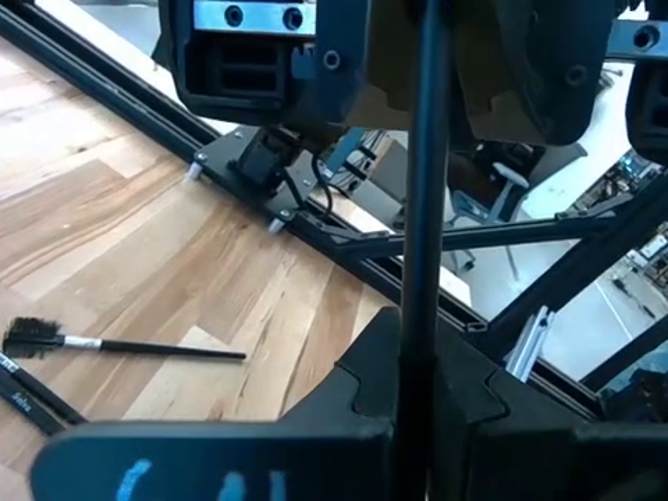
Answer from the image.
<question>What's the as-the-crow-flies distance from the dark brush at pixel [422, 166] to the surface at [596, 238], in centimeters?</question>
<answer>It's about 47.5 centimeters.</answer>
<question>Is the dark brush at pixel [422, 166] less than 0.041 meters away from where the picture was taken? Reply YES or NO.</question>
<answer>NO</answer>
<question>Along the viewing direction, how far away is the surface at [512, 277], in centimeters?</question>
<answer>Estimated at 333.2 centimeters.</answer>
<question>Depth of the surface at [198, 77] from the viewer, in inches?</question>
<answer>Roughly 6.2 inches.</answer>
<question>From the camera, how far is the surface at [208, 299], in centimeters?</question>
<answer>The camera is 38.4 centimeters from the surface at [208, 299].</answer>
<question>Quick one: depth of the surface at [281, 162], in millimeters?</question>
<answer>Looks like 508 millimeters.</answer>
